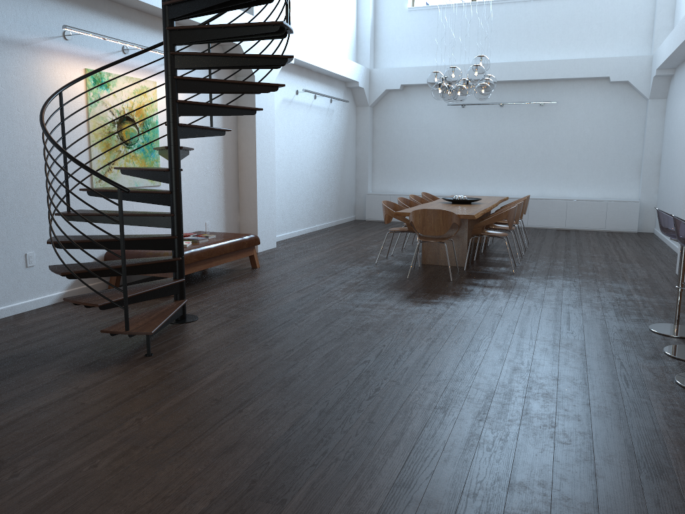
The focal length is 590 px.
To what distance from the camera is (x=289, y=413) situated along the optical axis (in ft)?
10.8

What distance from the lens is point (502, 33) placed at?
12303mm

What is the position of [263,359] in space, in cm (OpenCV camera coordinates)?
(-56, 72, 417)

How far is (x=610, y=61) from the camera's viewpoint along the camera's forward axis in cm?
1142

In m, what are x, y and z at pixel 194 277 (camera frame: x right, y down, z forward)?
(-1.75, 0.24, 7.00)

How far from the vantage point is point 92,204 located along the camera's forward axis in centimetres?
610

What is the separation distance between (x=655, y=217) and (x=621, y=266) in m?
4.47

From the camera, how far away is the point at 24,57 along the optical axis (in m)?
5.24

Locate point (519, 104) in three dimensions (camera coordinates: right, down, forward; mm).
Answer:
(3699, -3182, 12403)

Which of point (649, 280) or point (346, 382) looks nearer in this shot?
point (346, 382)

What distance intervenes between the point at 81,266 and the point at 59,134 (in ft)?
6.76

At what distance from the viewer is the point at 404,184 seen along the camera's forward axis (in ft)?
44.4

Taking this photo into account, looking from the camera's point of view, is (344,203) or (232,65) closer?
(232,65)

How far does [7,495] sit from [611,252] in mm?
8672

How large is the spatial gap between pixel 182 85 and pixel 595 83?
9.66m

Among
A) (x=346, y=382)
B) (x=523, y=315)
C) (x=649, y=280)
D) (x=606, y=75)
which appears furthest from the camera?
(x=606, y=75)

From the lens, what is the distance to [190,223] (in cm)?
771

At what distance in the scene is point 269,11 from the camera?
28.5 ft

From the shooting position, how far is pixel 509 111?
41.0 ft

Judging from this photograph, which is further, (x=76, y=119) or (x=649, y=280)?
(x=649, y=280)

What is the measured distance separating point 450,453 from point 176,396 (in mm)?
1643

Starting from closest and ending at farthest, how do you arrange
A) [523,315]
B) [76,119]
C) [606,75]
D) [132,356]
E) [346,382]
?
[346,382] → [132,356] → [523,315] → [76,119] → [606,75]

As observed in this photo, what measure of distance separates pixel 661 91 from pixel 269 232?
25.6 ft
